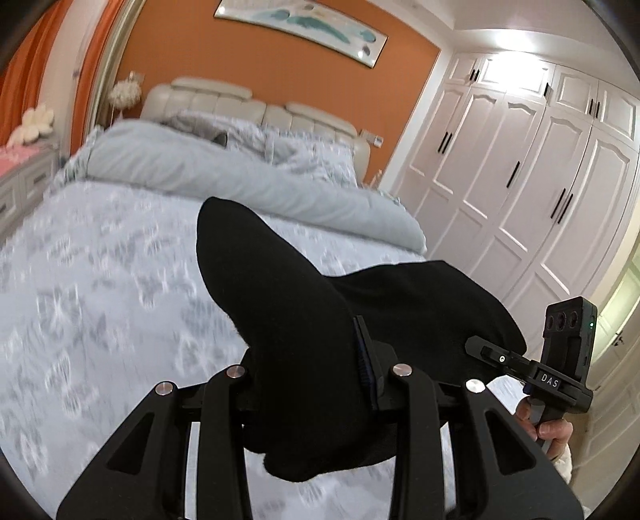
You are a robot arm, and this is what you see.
What is the depth value of point x=326, y=327?

10 cm

How far away does point x=108, y=219 sit from the point where this was shot?

54 cm

How much is the distance from point x=108, y=219 to point x=351, y=267?

83 cm

Give the depth of point x=135, y=204 relative to the camera.

66 cm

How much distance separates the camera from point x=410, y=85?

182 cm

depth from camera for point x=351, y=267

86 cm

